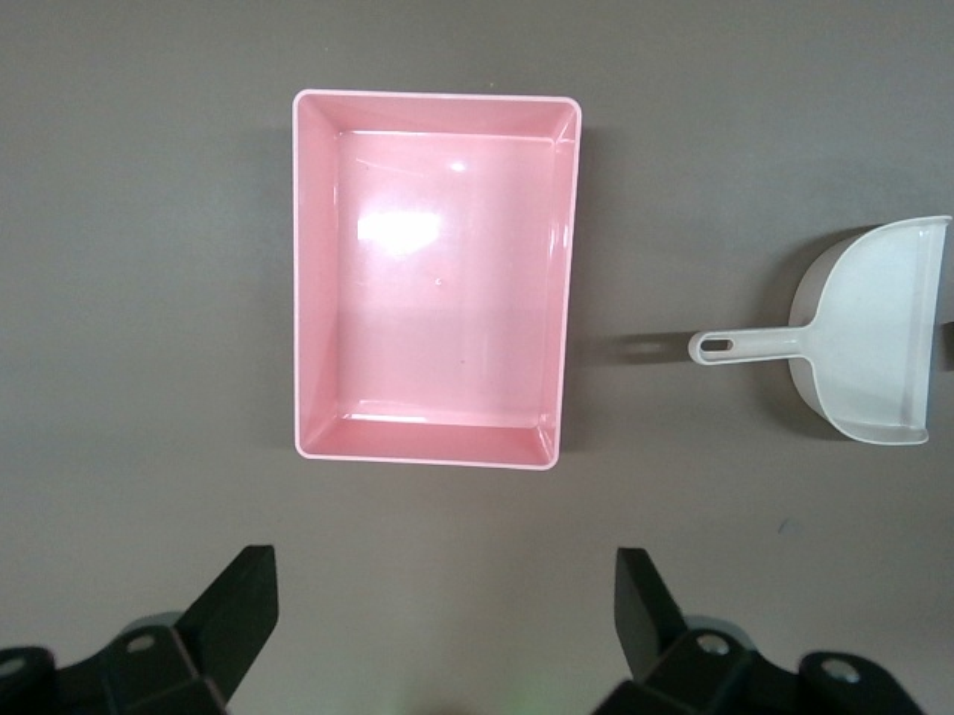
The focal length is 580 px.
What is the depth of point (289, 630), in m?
0.66
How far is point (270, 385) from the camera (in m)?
0.62
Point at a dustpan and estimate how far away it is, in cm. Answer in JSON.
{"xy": [856, 341], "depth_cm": 60.2}
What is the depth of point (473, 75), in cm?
57.2
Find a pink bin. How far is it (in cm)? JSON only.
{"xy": [436, 200], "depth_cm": 58.8}
